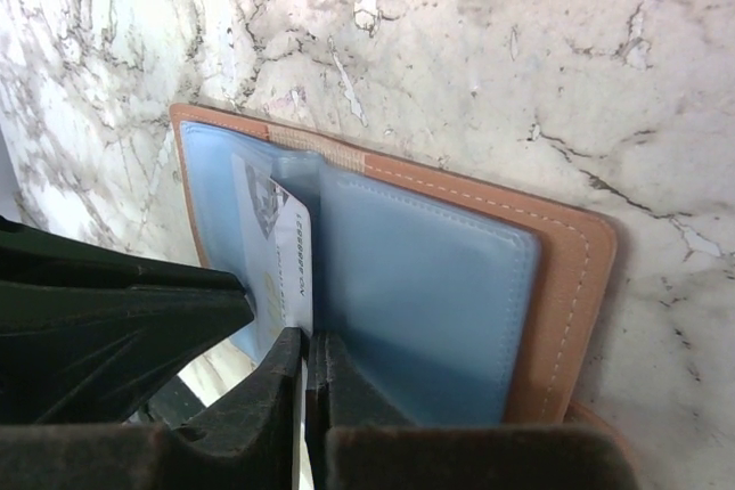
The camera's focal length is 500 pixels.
Right now, the card holder at (422, 267) is 4.8 cm from the gripper tips.
